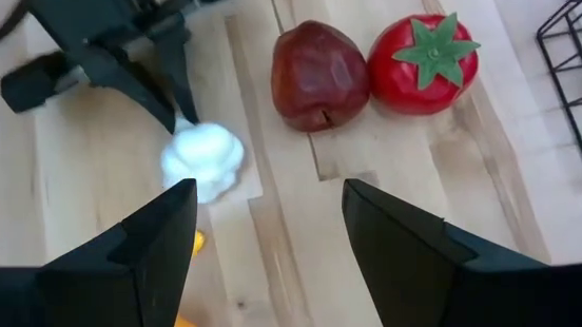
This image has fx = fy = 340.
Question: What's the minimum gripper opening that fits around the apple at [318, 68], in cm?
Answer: 6.2 centimeters

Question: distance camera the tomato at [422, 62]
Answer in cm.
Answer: 21.0 centimeters

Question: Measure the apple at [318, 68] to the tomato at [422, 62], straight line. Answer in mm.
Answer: 63 millimeters

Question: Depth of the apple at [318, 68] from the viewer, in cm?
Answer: 21.7 centimeters

